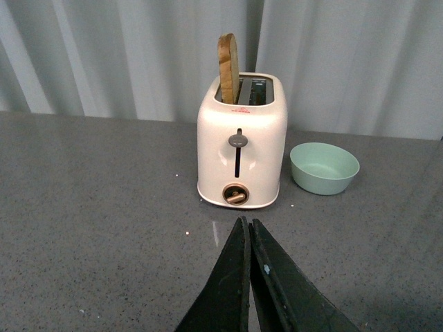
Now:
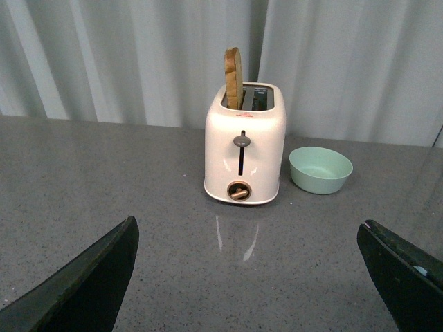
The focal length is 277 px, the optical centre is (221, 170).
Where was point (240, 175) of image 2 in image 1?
[237, 177]
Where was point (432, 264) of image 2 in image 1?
on the gripper
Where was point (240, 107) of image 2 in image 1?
[236, 101]
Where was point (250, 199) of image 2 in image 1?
[247, 203]
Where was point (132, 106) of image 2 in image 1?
[121, 100]
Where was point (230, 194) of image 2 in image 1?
[226, 198]
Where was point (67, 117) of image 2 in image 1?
[52, 111]
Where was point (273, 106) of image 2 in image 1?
[272, 100]
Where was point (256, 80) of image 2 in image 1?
[254, 70]
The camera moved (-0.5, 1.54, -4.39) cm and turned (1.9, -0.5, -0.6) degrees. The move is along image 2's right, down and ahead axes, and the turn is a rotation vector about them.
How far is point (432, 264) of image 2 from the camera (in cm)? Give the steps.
In image 1: it moves with the camera, so can't triangulate
Depth by eye ≈ 7.4 cm
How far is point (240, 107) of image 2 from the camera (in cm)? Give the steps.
In image 1: (236, 101)
Lens distortion: small
Without the rotation = (236, 101) rotated by (-1.9, 0.5, 0.6) degrees = (239, 111)
Parallax in y = 111 − 107 = 4 px, too small to triangulate
Depth by eye ≈ 47.8 cm
